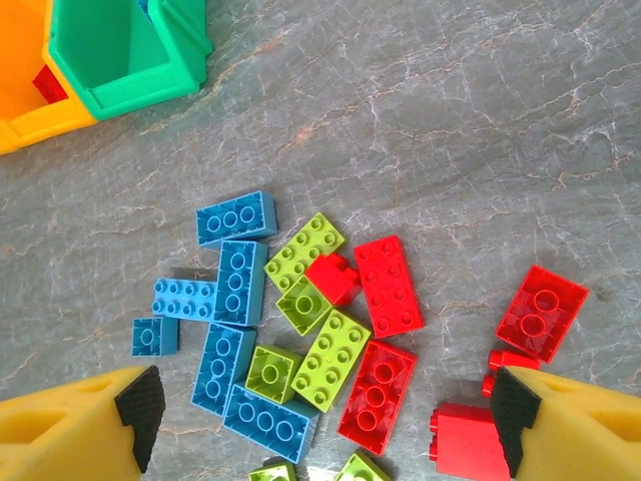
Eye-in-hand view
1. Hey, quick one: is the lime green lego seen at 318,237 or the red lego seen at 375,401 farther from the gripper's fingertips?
lime green lego
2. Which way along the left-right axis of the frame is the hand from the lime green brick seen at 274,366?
right
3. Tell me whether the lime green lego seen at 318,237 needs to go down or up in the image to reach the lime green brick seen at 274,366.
down
